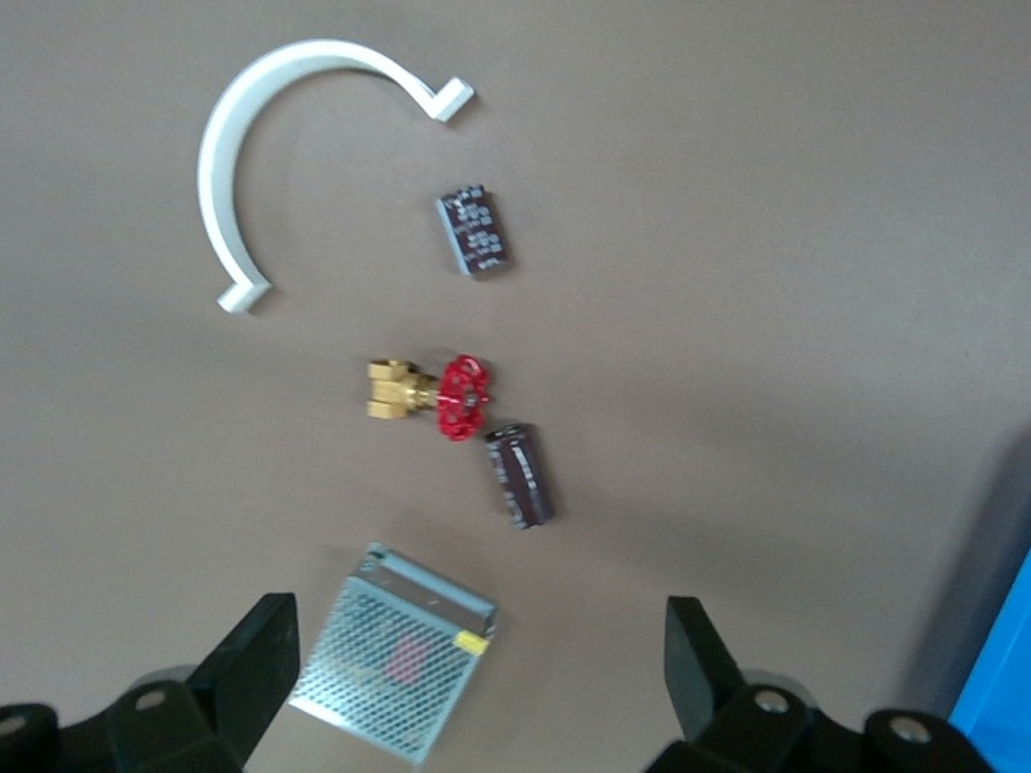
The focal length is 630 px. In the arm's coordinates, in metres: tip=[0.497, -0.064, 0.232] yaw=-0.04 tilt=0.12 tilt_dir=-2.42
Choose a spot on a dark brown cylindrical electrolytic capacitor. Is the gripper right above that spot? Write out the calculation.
Dark brown cylindrical electrolytic capacitor: at (509, 443)
Where the gripper would land: (537, 425)
Gap right in the picture ≈ -0.016 m
Gap up in the picture ≈ -0.007 m
Picture right, in the arm's axes = (cos(yaw), sin(yaw)) = (cos(-0.04), sin(-0.04)) = (0.999, -0.040)
Picture up, in the arm's axes = (-sin(yaw), cos(yaw)) = (0.040, 0.999)
Move = gap right · picture right + gap up · picture up = -0.016 · (0.999, -0.040) + (-0.007) · (0.040, 0.999) = (-0.016, -0.006) m
New position = tip + move = (0.497, -0.064) + (-0.016, -0.006) = (0.481, -0.070) m
Distance to move = √((-0.016)² + (-0.006)²) = 0.017 m
Lined up (within 0.02 m)? 0.017 < 0.02, so yes
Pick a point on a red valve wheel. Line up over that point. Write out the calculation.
Red valve wheel: at (463, 395)
Where the gripper would land: (537, 425)
Gap right in the picture ≈ -0.040 m
Gap up in the picture ≈ 0.027 m
Picture right, in the arm's axes = (cos(yaw), sin(yaw)) = (cos(-0.04), sin(-0.04)) = (0.999, -0.040)
Picture up, in the arm's axes = (-sin(yaw), cos(yaw)) = (0.040, 0.999)
Move = gap right · picture right + gap up · picture up = -0.040 · (0.999, -0.040) + 0.027 · (0.040, 0.999) = (-0.039, 0.029) m
New position = tip + move = (0.497, -0.064) + (-0.039, 0.029) = (0.458, -0.035) m
Distance to move = √((-0.039)² + 0.029²) = 0.049 m
Already lined up (within 0.02 m)? 0.049 ≥ 0.02, so no
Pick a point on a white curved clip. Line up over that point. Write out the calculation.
White curved clip: at (292, 63)
Where the gripper would land: (537, 425)
Gap right in the picture ≈ -0.138 m
Gap up in the picture ≈ 0.220 m
Picture right, in the arm's axes = (cos(yaw), sin(yaw)) = (cos(-0.04), sin(-0.04)) = (0.999, -0.040)
Picture up, in the arm's axes = (-sin(yaw), cos(yaw)) = (0.040, 0.999)
Move = gap right · picture right + gap up · picture up = -0.138 · (0.999, -0.040) + 0.220 · (0.040, 0.999) = (-0.129, 0.225) m
New position = tip + move = (0.497, -0.064) + (-0.129, 0.225) = (0.368, 0.161) m
Distance to move = √((-0.129)² + 0.225²) = 0.259 m
Already lined up (within 0.02 m)? 0.259 ≥ 0.02, so no
